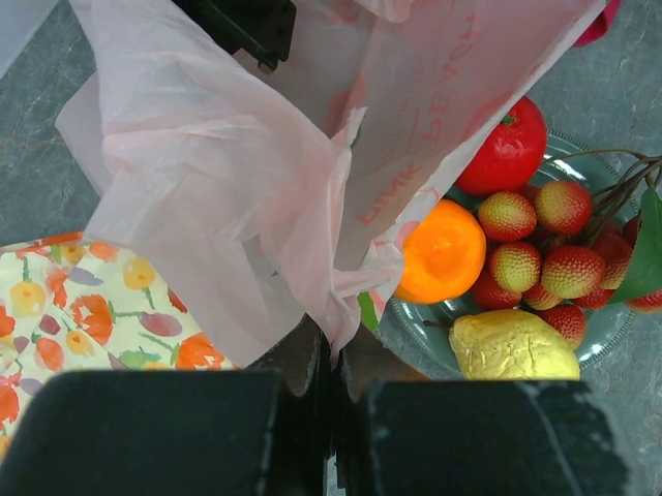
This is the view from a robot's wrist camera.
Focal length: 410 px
Operator: Compute the depth of point (x=579, y=92) in camera coordinates. In m, please.
Robot: 0.363 metres.
Operator: Compute the depth of point (x=182, y=466) in camera coordinates. In m, please.
Robot: 0.029 metres.
Operator: Compute the depth of point (x=63, y=147) in camera coordinates. In m, please.
Robot: 0.376 metres.
